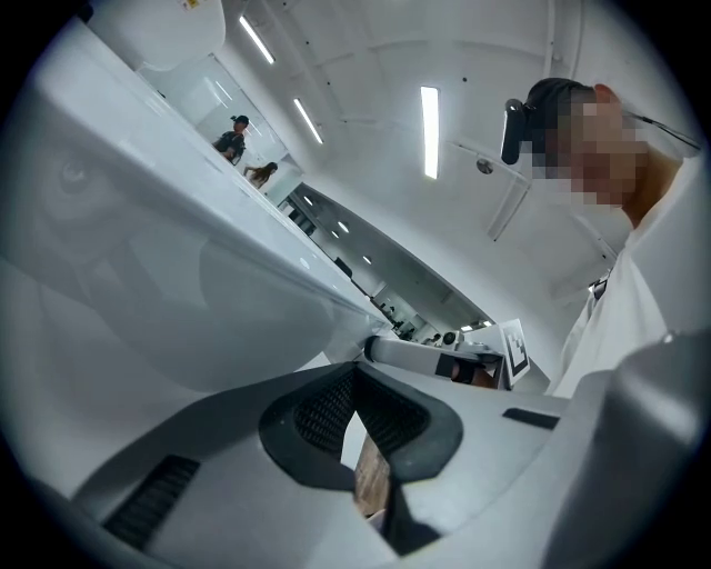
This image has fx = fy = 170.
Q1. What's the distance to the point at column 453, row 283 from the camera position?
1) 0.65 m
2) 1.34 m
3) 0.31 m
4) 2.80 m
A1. 4)

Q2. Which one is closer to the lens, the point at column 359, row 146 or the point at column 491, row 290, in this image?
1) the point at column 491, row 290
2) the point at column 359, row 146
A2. 1)

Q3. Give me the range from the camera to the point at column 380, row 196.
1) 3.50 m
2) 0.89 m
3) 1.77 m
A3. 1)

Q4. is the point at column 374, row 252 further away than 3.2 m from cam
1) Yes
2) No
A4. 1)

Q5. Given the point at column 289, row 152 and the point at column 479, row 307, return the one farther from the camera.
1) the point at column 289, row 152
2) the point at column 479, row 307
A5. 1)

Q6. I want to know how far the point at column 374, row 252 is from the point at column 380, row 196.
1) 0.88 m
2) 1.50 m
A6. 2)

